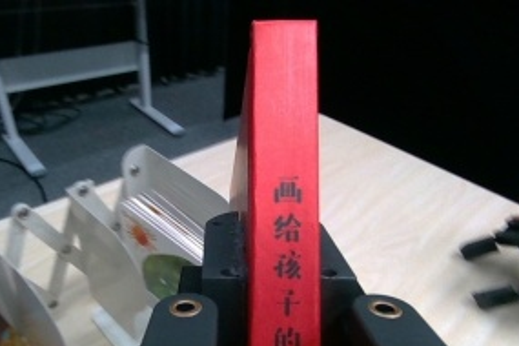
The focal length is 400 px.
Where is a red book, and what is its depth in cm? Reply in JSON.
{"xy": [275, 190], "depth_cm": 7.3}
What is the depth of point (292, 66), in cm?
7.6
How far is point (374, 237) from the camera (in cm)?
54.2
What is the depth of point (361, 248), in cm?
52.3
